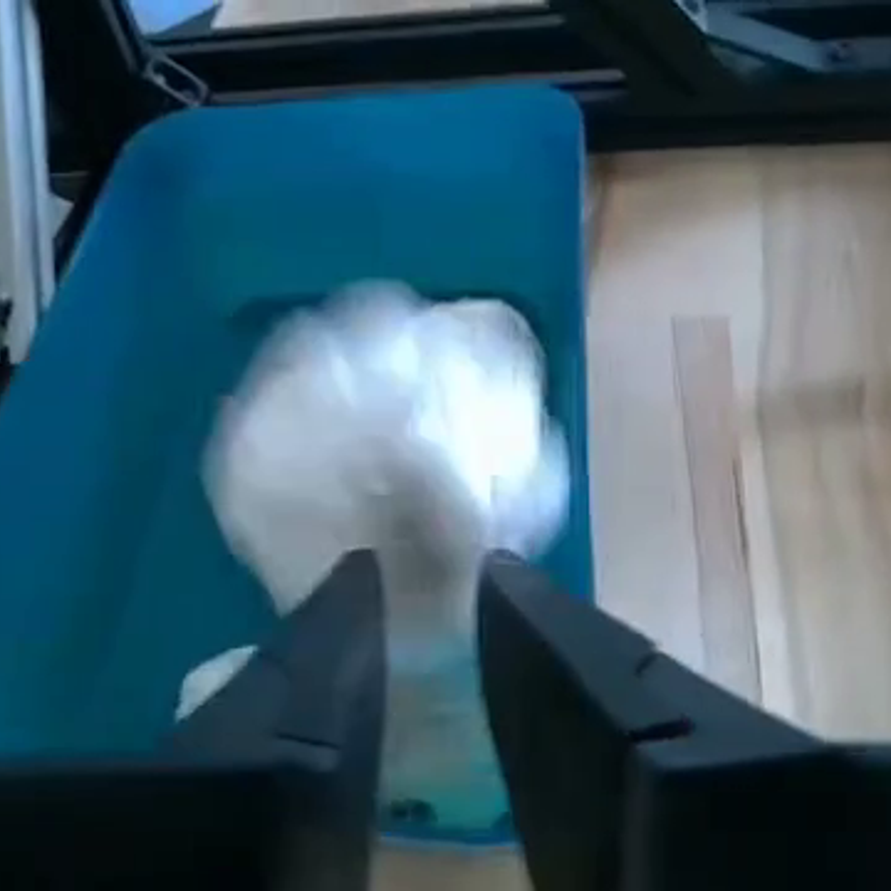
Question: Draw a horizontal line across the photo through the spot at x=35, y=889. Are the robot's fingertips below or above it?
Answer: The robot's fingertips appear above the spot at x=35, y=889 in the photo.

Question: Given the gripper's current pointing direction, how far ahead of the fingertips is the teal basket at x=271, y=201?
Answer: The teal basket at x=271, y=201: 16.0 cm.

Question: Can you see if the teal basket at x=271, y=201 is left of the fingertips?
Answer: Yes.

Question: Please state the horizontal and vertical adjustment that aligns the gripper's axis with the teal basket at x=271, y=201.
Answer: Move the gripper 4.1 cm left and 4.0 cm up.

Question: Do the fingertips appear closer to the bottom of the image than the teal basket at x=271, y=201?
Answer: Yes.

